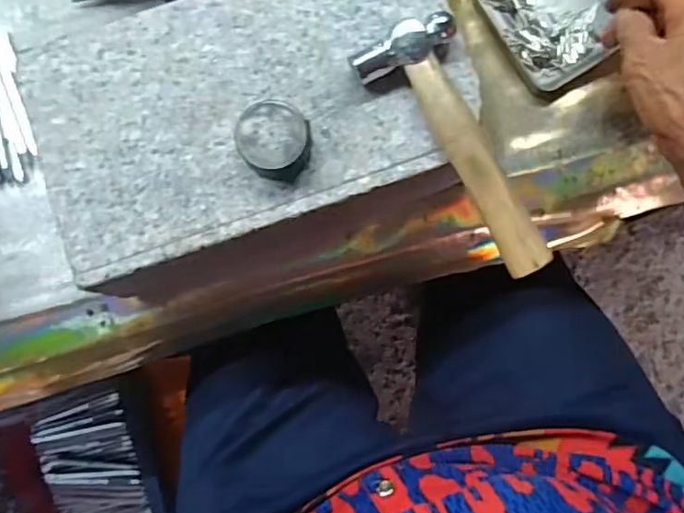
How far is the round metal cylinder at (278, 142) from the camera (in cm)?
32.2
